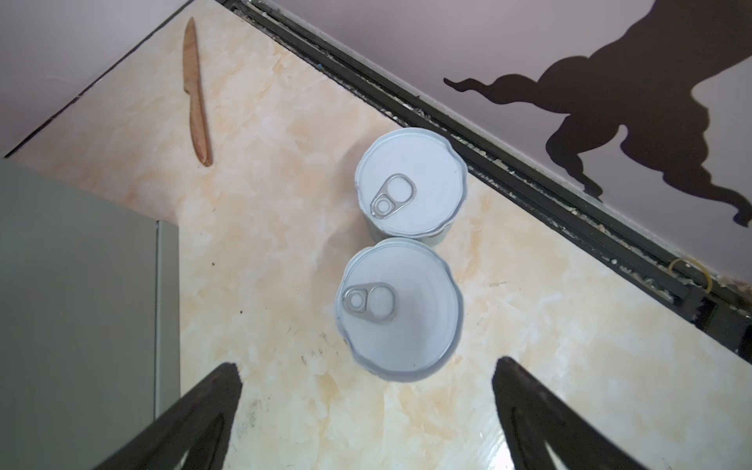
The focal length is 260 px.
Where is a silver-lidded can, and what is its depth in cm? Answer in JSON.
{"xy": [411, 173], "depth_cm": 17.8}
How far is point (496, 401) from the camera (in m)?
0.096
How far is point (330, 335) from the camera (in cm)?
21.1
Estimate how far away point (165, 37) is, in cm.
34.5
